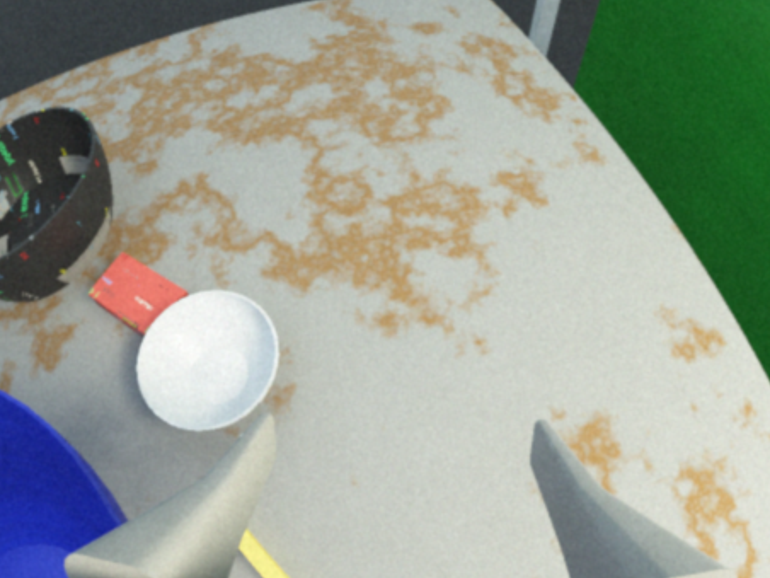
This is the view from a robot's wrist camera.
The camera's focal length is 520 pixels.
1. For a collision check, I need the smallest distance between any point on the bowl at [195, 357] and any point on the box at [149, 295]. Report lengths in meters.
0.009 m
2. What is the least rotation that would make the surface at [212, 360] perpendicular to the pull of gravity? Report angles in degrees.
0 deg
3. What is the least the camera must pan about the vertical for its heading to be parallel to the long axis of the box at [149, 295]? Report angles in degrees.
60 deg
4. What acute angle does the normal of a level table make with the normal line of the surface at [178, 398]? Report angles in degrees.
40 deg
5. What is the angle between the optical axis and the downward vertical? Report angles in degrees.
31 deg
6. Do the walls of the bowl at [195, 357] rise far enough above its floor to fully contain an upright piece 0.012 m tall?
Yes
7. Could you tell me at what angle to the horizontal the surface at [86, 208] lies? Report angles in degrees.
85 deg
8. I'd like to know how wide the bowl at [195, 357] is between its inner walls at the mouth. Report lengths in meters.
0.079 m
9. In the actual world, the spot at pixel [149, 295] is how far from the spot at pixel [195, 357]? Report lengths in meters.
0.050 m
